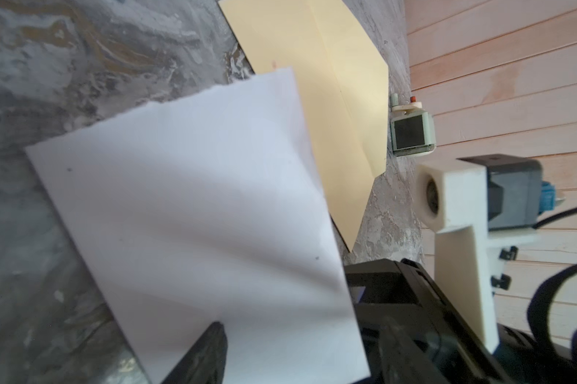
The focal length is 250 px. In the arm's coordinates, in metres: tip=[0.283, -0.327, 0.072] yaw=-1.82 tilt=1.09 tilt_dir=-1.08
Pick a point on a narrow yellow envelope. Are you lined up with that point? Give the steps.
Narrow yellow envelope: at (292, 21)
Spot straight below the gripper: (218, 307)
Error right in the picture ~ 0.048 m
Error up in the picture ~ 0.188 m
Picture right, in the arm's axes = (cos(yaw), sin(yaw)) = (cos(-1.82), sin(-1.82)) = (-0.247, -0.969)
Picture up, in the arm's axes = (-sin(yaw), cos(yaw)) = (0.969, -0.247)
Move = error right * picture right + error up * picture up = 0.048 * (-0.247, -0.969) + 0.188 * (0.969, -0.247) = (0.170, -0.093) m
New position = tip + move = (0.283, -0.327) + (0.170, -0.093) = (0.453, -0.420) m
Length of the move = sqrt(0.170**2 + (-0.093)**2) = 0.194 m
Lined up (within 0.02 m)? 0.194 >= 0.02, so no
